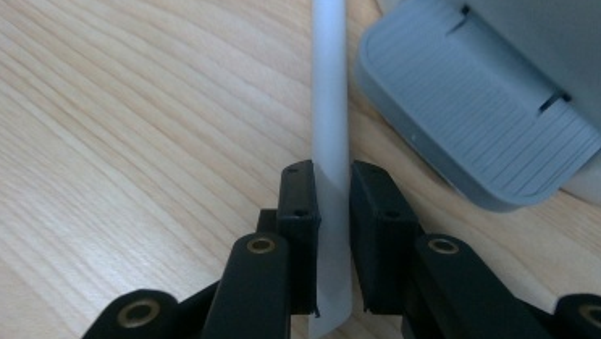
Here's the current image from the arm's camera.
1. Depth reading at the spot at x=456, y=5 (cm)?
10.5
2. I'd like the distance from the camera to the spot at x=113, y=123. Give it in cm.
12.7
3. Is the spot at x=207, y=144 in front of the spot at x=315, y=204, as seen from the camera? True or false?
false
